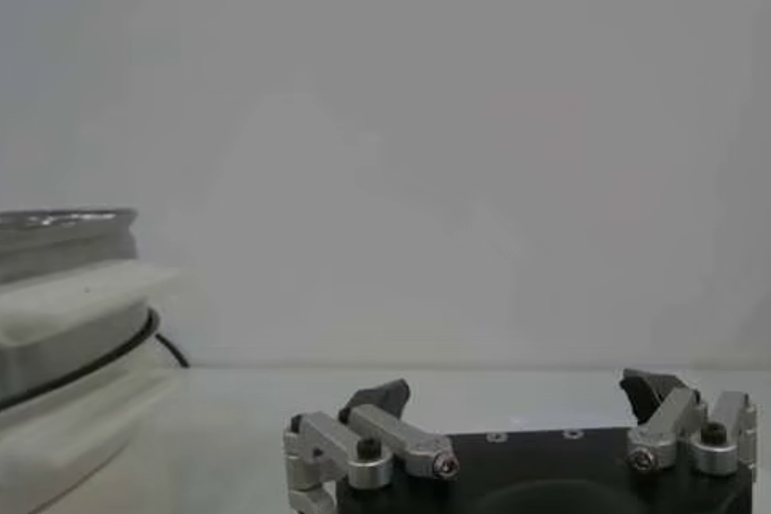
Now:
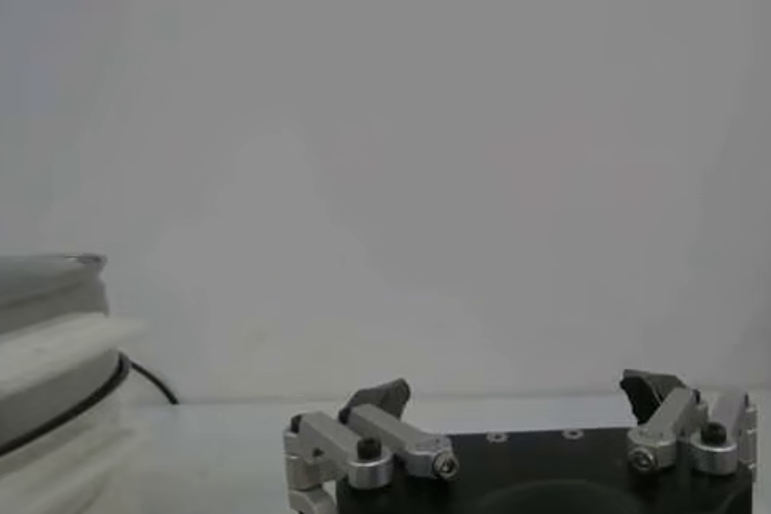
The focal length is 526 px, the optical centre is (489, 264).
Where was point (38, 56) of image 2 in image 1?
[57, 15]
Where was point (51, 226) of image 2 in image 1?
[67, 189]
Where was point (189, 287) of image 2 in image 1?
[204, 253]
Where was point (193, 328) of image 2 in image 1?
[206, 294]
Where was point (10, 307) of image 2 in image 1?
[56, 249]
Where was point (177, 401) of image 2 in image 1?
[189, 366]
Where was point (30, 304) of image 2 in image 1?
[74, 248]
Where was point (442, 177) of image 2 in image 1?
[460, 150]
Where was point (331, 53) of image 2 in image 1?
[353, 22]
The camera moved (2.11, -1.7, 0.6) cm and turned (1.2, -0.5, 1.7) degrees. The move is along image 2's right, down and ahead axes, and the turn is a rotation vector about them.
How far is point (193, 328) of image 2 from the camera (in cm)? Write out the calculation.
Match in image 1: (206, 294)
Lens distortion: small
Corrected for the turn = (206, 294) rotated by (-1.2, 0.5, -1.7) degrees = (213, 313)
Shift in x = 213 - 193 = 20 px
Pixels from centre = 213 - 489 = -276 px
Depth = (focal length * move right - pixels from centre * move ahead) / shift = (526 * 2.11 - (-276) * 0.6) / 20 = (1109.86 - (-165.6)) / 20 = 1275.46 / 20 = 63.8 cm
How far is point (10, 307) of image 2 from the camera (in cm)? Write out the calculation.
Match in image 1: (56, 249)
Lens distortion: small
Corrected for the turn = (56, 249) rotated by (-1.2, 0.5, -1.7) degrees = (64, 273)
Shift in x = 64 - 10 = 54 px
Pixels from centre = 64 - 489 = -425 px
Depth = (focal length * move right - pixels from centre * move ahead) / shift = (526 * 2.11 - (-425) * 0.6) / 54 = (1109.86 - (-255)) / 54 = 1364.86 / 54 = 25.3 cm
